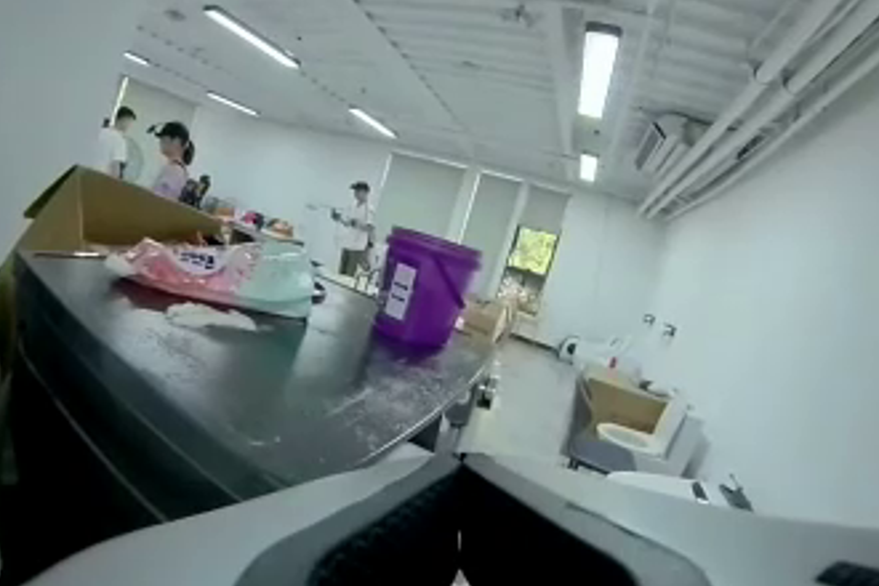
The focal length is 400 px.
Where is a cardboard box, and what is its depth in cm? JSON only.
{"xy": [89, 209], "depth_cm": 76.3}
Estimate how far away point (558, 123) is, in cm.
382.4
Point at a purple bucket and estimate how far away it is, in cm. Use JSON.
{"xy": [427, 275], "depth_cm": 59.8}
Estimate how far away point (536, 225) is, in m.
4.078
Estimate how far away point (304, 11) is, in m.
2.964
